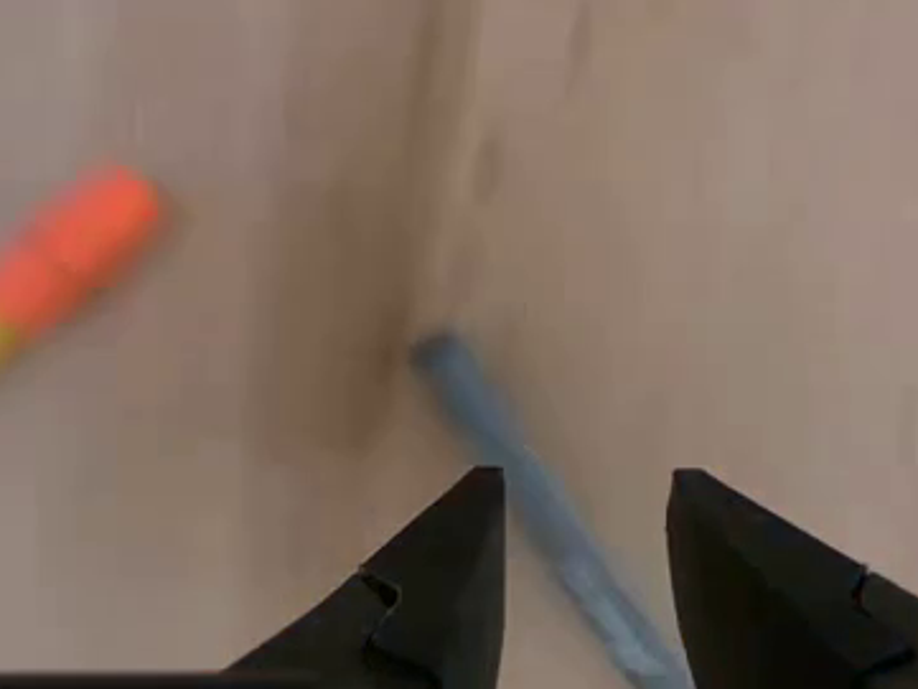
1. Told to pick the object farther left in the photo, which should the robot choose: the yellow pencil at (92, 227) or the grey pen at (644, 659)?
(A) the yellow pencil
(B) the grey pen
A
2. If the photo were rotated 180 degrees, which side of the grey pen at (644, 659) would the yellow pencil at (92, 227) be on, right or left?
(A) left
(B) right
B
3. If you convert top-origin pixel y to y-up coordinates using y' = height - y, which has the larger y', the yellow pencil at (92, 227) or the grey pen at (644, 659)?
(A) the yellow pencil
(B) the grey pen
A
